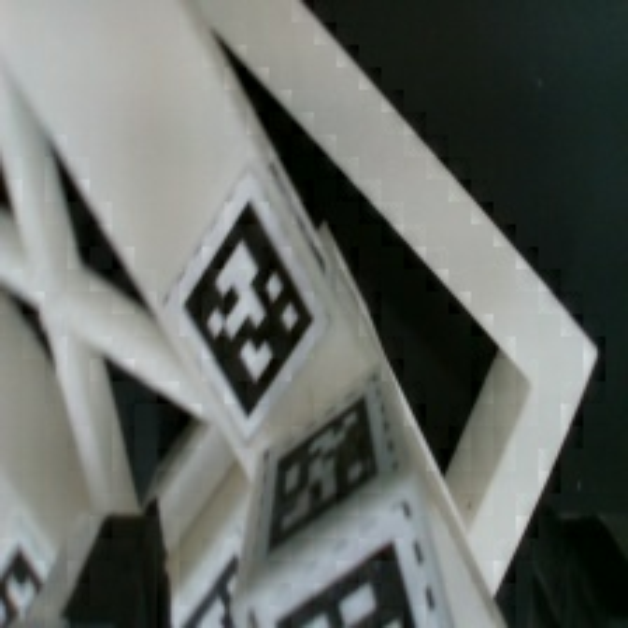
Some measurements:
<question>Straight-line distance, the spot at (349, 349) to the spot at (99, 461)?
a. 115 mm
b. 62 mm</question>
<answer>b.</answer>
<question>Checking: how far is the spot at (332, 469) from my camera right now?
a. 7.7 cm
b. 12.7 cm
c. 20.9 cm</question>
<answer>a.</answer>
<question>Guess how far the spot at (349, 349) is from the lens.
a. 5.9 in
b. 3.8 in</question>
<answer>b.</answer>
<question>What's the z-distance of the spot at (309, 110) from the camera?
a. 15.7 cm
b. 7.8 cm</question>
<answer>a.</answer>
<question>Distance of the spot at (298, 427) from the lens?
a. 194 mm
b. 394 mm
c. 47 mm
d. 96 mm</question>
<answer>d.</answer>
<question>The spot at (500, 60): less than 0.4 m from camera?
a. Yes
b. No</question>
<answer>a.</answer>
